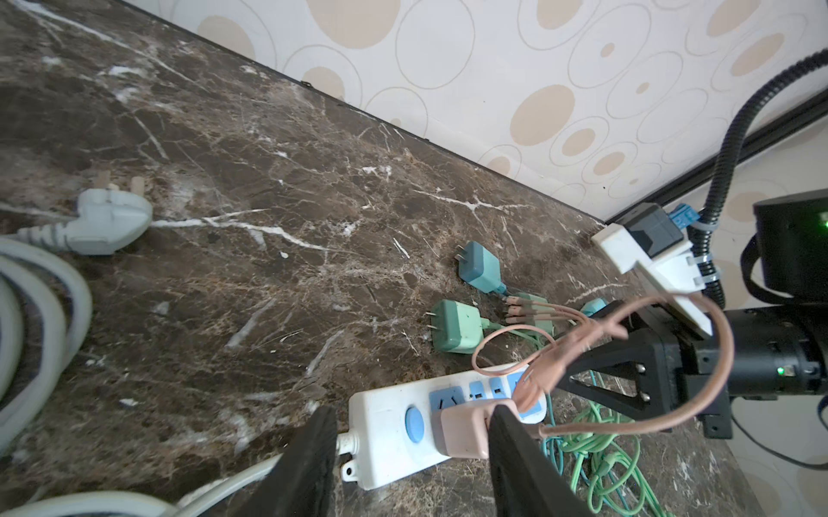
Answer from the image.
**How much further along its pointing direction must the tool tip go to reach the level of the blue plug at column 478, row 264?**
22.0 centimeters

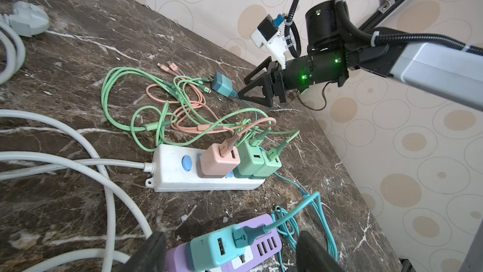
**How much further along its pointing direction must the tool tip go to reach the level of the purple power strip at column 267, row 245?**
9.8 centimeters

